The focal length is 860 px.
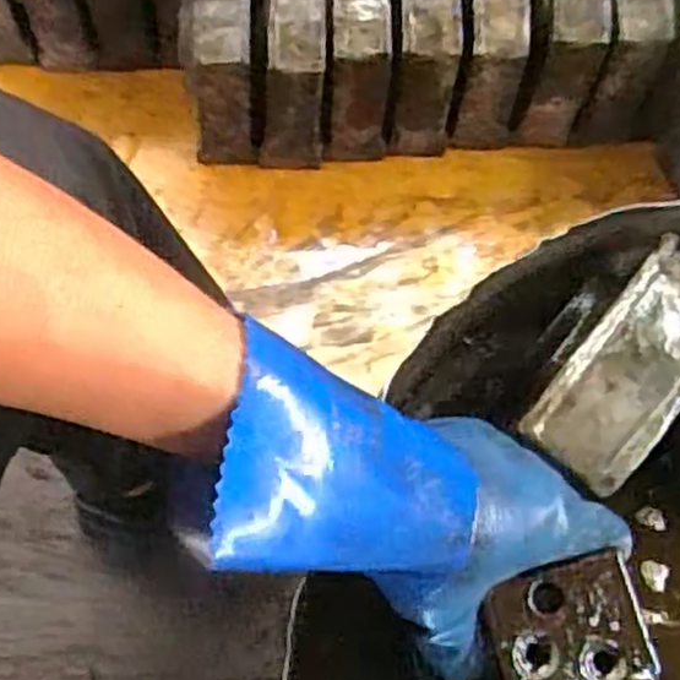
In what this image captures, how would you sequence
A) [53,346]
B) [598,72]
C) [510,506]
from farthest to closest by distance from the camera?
[598,72]
[510,506]
[53,346]

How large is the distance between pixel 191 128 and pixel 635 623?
851 mm

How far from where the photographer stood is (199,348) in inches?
12.79

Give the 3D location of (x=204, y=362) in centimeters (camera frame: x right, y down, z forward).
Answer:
(-5.1, 0.9, 32.4)

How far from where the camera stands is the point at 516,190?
1.066 metres

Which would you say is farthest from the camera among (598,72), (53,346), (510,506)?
(598,72)

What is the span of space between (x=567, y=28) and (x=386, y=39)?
18.7cm

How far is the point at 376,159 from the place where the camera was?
3.631 ft

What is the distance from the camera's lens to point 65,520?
2.718 feet

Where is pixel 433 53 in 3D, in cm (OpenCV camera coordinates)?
(9.7, -30.2, 94.9)

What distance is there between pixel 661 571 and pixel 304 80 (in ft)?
2.121

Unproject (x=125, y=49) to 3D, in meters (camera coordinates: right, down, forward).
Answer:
(-0.270, -0.361, 1.101)

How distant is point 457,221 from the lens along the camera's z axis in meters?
1.056

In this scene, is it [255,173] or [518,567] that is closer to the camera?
[518,567]

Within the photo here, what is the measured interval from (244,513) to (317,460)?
37 millimetres

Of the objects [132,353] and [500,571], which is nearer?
[132,353]

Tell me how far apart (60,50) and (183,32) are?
0.248 meters

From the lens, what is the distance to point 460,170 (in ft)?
3.601

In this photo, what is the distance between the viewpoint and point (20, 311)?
29.5 centimetres

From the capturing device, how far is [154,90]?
44.43 inches

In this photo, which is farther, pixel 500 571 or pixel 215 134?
pixel 215 134

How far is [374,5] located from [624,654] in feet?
2.496

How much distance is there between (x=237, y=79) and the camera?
0.951m
